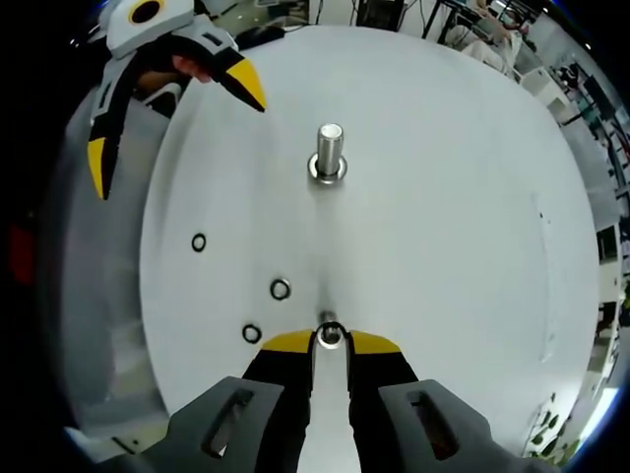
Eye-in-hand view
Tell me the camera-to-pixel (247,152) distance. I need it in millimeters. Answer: 203mm
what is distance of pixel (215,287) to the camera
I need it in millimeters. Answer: 175mm
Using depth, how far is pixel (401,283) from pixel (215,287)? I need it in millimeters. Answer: 173mm
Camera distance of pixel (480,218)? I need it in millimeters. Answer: 194mm
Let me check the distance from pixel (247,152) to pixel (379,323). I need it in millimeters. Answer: 218mm
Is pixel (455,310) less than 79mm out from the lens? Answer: no
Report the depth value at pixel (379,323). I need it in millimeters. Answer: 172mm
